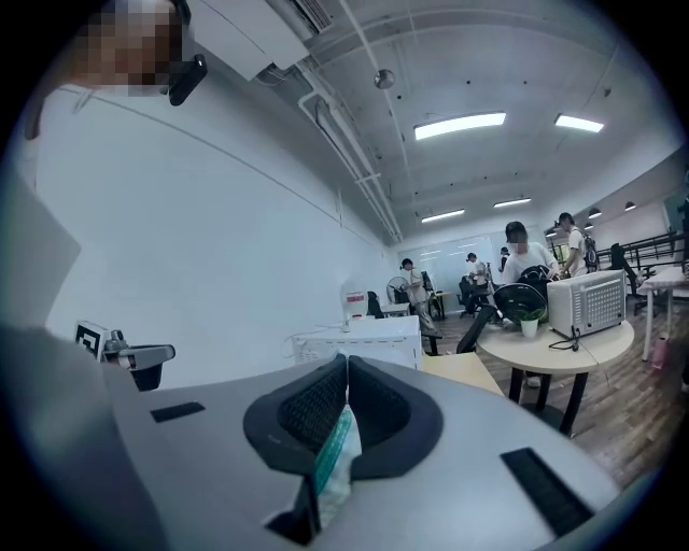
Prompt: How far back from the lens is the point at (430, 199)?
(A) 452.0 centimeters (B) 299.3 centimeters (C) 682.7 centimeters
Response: A

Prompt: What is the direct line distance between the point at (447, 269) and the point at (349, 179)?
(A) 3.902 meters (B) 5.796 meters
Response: A

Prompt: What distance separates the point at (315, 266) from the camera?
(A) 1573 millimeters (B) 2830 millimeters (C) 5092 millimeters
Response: A

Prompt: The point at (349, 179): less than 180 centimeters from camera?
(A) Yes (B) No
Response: B

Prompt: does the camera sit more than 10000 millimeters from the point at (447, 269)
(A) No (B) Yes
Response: A

